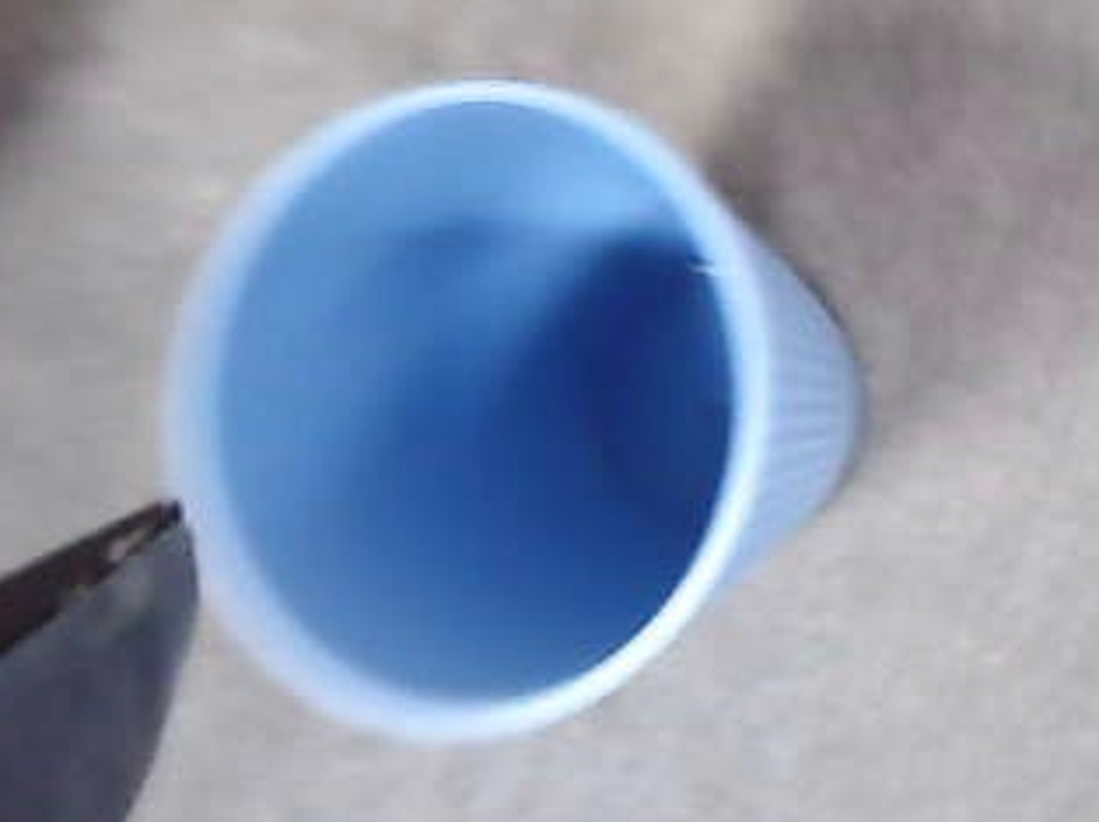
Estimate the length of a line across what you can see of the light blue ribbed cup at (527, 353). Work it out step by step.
Physical size ~ 8.7 cm
Edge pixels: (228, 624), (708, 190)
Size in pixels = sqrt((708 - 228)**2 + (624 - 190)**2) = 647 px
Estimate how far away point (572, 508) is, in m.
0.29
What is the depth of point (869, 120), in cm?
30.3
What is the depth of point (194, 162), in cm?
34.6
